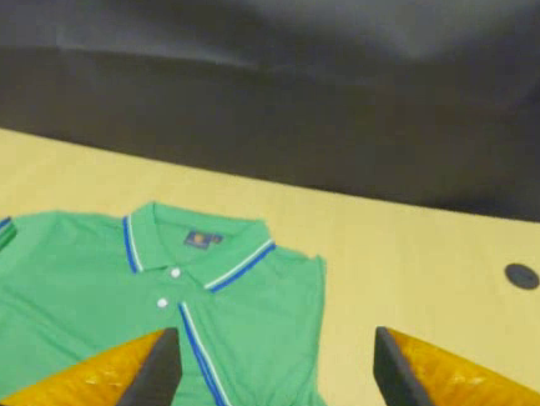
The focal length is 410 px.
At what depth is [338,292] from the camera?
40.8 cm

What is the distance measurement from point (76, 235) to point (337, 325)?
306mm

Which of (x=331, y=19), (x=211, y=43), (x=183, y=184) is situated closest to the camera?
(x=331, y=19)

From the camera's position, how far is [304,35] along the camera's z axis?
17.61 inches

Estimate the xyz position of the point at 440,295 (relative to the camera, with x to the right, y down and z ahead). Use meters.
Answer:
(0.190, 0.121, 0.411)

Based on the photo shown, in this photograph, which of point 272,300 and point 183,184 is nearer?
point 272,300

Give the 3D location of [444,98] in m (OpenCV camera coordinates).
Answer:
(0.223, -0.148, 0.460)

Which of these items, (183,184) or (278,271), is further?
(183,184)

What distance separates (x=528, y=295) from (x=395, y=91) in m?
0.338

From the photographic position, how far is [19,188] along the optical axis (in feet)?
1.608

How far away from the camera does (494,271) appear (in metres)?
0.449

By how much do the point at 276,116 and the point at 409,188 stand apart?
0.227 m

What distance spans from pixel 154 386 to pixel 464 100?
0.495 meters

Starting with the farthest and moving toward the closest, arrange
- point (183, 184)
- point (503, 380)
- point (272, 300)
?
point (183, 184) > point (272, 300) > point (503, 380)

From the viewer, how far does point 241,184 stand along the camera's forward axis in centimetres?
58.3

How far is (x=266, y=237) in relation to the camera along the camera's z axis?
1.536 feet

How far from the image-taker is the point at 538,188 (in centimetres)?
51.1

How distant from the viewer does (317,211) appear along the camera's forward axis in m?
0.543

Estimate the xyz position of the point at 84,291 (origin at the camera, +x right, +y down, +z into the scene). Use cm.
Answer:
(-18.2, 10.2, 35.6)

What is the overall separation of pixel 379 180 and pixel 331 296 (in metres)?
0.238

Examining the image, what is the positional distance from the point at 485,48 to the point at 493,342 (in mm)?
385

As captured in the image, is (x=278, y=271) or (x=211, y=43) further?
(x=211, y=43)

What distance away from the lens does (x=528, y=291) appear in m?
0.413
